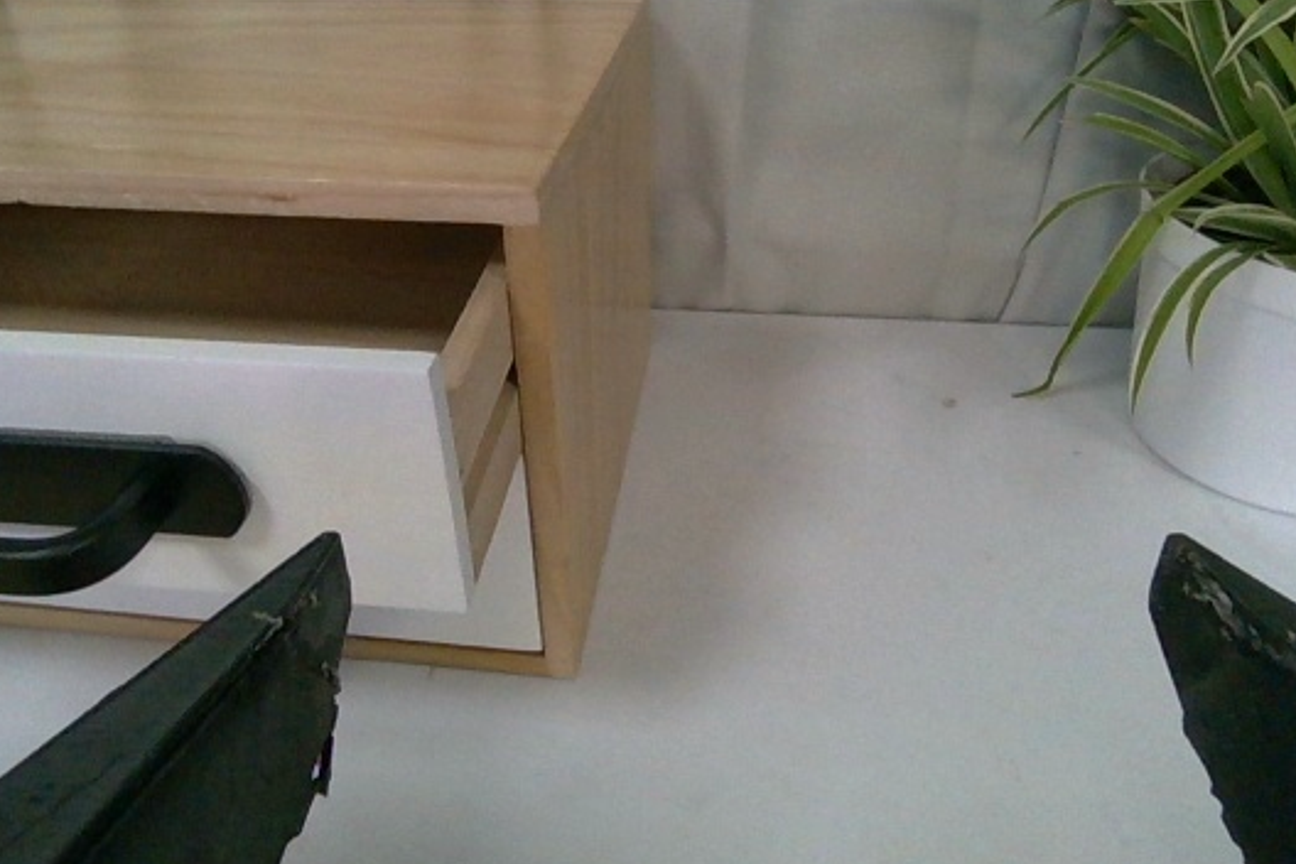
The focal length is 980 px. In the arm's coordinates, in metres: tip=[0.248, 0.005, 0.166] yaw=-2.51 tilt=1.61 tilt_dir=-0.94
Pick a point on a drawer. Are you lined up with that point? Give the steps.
Drawer: pixel (236, 450)
Going straight down, the gripper lands: below the picture
Offset right in the picture ≈ -0.111 m
Offset up in the picture ≈ 0.119 m
Picture right, in the arm's axes = (cos(yaw), sin(yaw)) = (cos(-2.51), sin(-2.51)) = (-0.807, -0.590)
Picture up, in the arm's axes = (-sin(yaw), cos(yaw)) = (0.590, -0.807)
Move = offset right × picture right + offset up × picture up = -0.111 × (-0.807, -0.590) + 0.119 × (0.590, -0.807) = (0.160, -0.031) m
Goal = tip + move = (0.248, 0.005) + (0.160, -0.031) = (0.408, -0.026) m
Distance to move = √(0.160² + (-0.031)²) = 0.163 m
Lined up (within 0.02 m)? 0.163 ≥ 0.02, so no
